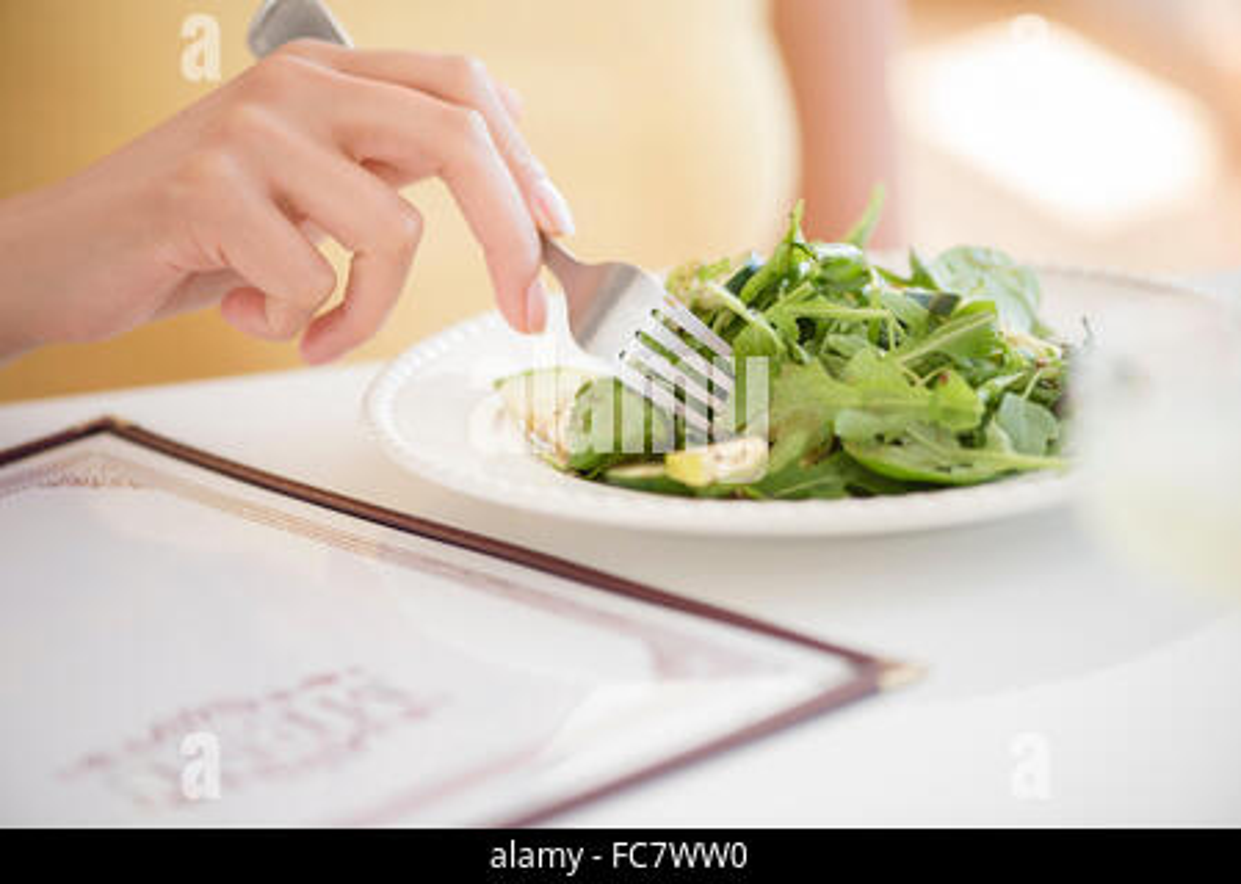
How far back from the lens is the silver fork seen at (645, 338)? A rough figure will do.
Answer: 64 cm or so.
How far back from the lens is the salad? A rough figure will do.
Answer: 61 cm or so.
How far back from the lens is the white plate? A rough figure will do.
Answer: 63 cm or so.
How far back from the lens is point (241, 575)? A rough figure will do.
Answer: 60 cm or so.
